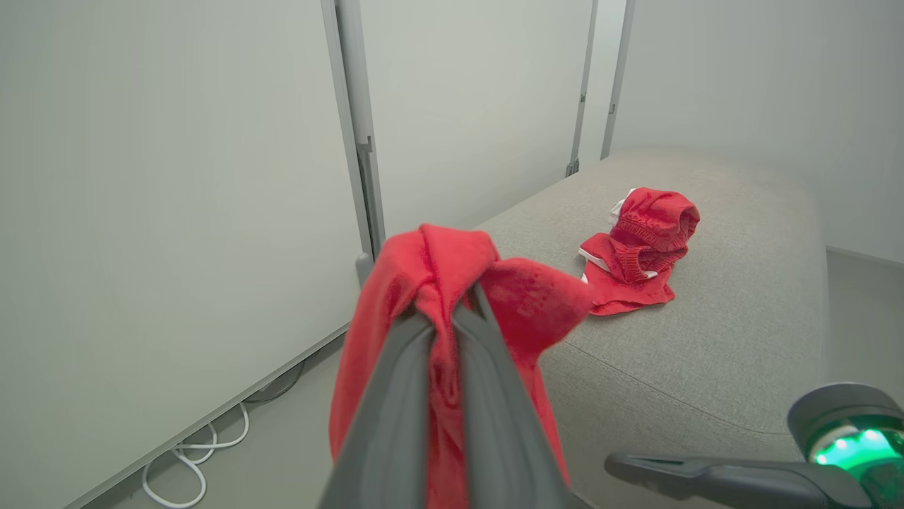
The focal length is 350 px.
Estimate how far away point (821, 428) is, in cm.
13.4
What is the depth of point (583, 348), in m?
0.405
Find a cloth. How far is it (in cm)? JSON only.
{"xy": [632, 255], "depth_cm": 42.8}
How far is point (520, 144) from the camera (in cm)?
116.8
